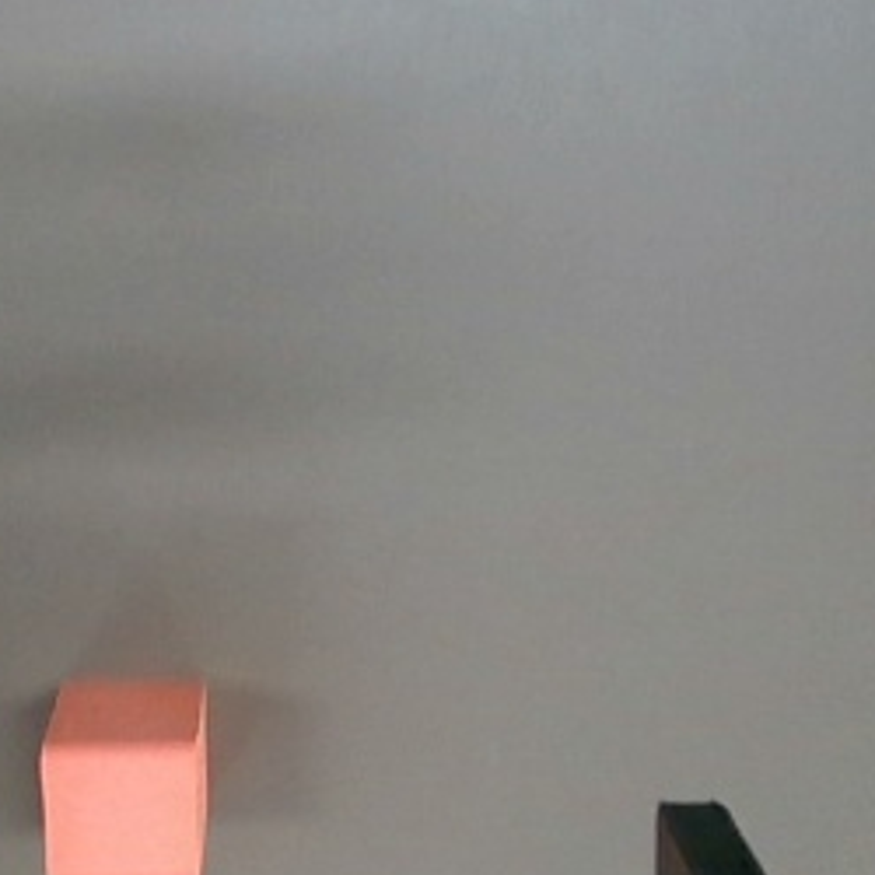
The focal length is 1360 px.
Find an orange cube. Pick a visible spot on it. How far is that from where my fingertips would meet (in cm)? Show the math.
Where the fingertips would meet: pixel (258, 831), depth ≈ 16.4 cm
Orange cube: pixel (124, 785), depth ≈ 53.2 cm
Forward = object depth - fingertip depth = 53.2 - 16.4 = 36.8 cm
Right of the fingertips ≈ -7.7 cm
Down from the fingertips ≈ 11.7 cm
Total distance = √(forward² + right² + down²) = √(36.8² + (-7.7)² + 11.7²) = 39.4 cm
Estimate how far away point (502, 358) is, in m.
0.559
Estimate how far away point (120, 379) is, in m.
0.555
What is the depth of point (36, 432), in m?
0.559
